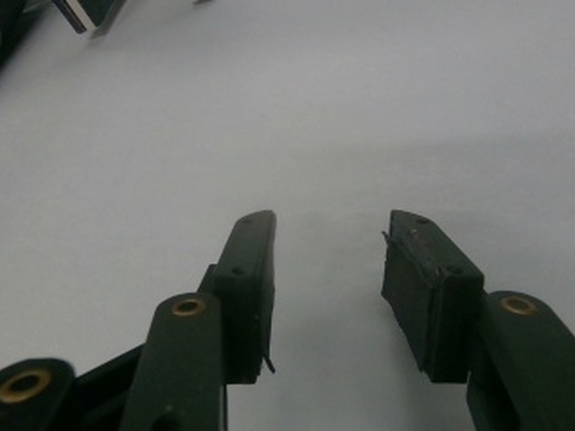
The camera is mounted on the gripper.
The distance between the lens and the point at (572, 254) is 10.5 centimetres.
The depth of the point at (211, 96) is 19.1 centimetres.
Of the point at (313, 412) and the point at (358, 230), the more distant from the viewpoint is the point at (358, 230).
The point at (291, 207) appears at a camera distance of 14.2 centimetres.
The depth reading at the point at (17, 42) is 30.1 centimetres.
